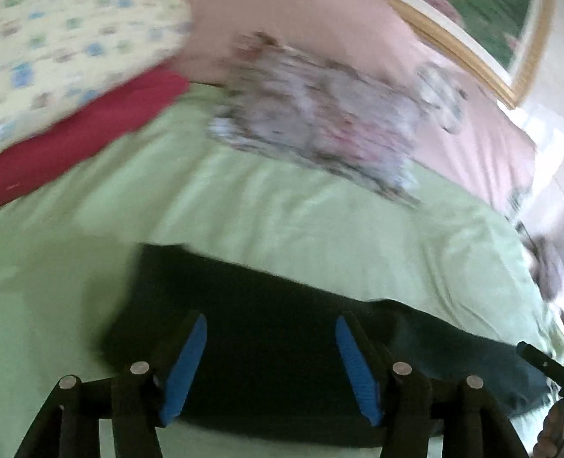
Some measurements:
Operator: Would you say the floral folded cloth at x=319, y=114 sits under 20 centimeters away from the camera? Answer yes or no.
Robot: No
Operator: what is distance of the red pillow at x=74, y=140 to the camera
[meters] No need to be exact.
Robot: Somewhere near 0.27 meters.
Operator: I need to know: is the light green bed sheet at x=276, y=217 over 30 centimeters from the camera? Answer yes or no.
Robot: Yes
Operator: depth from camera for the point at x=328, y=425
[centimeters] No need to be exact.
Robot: 17 centimeters, roughly.
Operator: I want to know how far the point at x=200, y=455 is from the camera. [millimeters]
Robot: The camera is 132 millimeters from the point at x=200, y=455.
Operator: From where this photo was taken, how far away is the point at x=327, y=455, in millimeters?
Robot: Approximately 160 millimeters.
